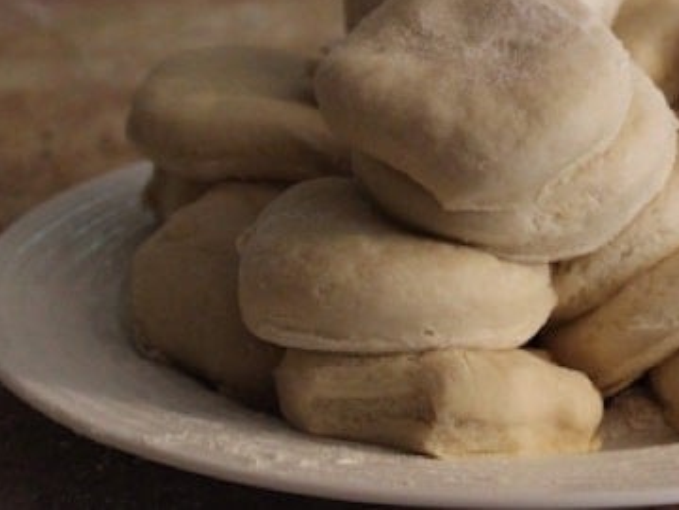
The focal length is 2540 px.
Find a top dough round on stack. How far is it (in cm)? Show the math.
Location: (480, 87)
Edge pixels: (314, 87), (630, 84)
Span in the image = sqrt((630 - 314)^2 + (87 - 84)^2) = 316 px
True span ≈ 7.3 cm
Distance from the camera = focal length * true span / span in the image = 2540 * 7.3 / 316 = 58.7 cm
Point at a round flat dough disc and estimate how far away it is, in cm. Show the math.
Location: (563, 201)
Edge pixels: (400, 220), (672, 163)
Span in the image = sqrt((672 - 400)^2 + (220 - 163)^2) = 278 px
True span ≈ 6.4 cm
Distance from the camera = focal length * true span / span in the image = 2540 * 6.4 / 278 = 58.5 cm
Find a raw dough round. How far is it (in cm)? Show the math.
Location: (444, 403)
Edge pixels: (278, 388), (598, 414)
Span in the image = sqrt((598 - 278)^2 + (414 - 388)^2) = 321 px
True span ≈ 7.3 cm
Distance from the camera = focal length * true span / span in the image = 2540 * 7.3 / 321 = 57.8 cm
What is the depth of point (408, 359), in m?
0.580
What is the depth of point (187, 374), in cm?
61.9
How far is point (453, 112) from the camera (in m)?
0.579
